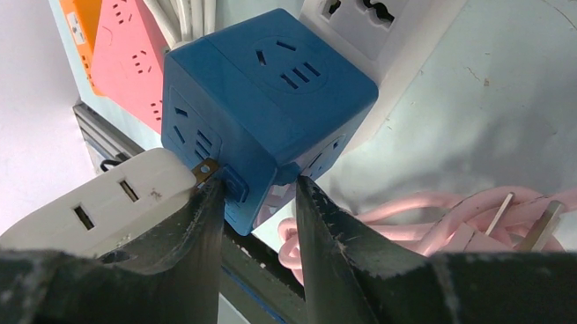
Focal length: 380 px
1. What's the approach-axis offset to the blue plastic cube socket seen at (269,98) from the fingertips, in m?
0.012 meters.
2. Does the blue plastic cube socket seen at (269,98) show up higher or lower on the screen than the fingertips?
Higher.
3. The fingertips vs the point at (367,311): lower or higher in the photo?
Higher.
